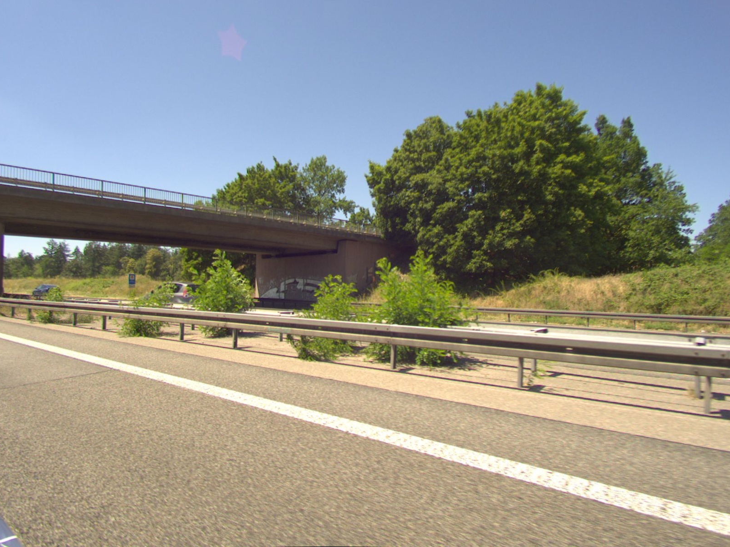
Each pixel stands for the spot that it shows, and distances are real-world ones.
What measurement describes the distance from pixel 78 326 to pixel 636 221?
137 ft

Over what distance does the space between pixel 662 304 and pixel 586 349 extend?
22572 mm

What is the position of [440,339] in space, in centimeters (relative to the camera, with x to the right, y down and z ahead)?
(107, 93, 664)

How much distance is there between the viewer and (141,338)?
1133 cm

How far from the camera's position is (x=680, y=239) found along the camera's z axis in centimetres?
4252

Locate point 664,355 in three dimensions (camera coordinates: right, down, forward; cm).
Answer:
(326, 87, 524)

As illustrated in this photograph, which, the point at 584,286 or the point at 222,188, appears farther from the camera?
the point at 222,188

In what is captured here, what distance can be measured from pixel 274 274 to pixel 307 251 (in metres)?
4.78

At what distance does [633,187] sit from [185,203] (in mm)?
37679

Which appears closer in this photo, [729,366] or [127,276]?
[729,366]

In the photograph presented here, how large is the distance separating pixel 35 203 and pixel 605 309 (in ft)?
103

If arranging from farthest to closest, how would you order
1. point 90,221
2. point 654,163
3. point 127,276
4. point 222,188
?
point 222,188, point 127,276, point 654,163, point 90,221

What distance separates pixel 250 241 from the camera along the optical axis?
3539 cm

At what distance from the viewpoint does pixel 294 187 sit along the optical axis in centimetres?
5586

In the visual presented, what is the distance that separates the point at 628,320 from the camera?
24821mm

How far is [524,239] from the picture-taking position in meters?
31.3

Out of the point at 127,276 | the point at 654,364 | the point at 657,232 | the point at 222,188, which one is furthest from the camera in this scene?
the point at 222,188

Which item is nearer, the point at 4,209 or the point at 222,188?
the point at 4,209

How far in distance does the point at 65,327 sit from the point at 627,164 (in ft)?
152

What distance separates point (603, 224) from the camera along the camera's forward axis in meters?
36.9

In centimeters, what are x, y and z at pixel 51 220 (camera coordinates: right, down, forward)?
(-1779, -292, 2461)

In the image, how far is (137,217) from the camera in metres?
27.9

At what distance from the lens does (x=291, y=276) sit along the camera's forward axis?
146 feet
